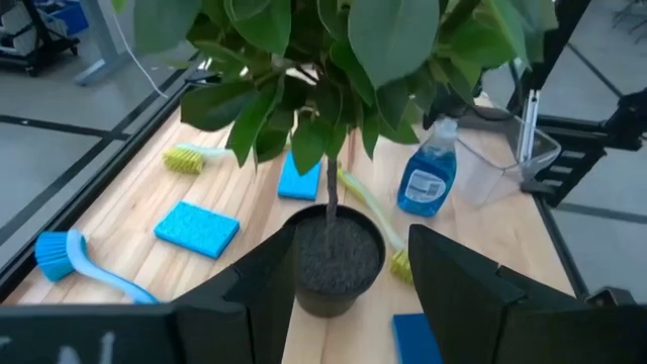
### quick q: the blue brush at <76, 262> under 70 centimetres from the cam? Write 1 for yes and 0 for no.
1

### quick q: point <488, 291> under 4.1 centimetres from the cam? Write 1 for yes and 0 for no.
0

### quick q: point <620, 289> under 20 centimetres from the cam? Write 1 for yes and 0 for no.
0

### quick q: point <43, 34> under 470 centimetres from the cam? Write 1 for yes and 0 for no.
1

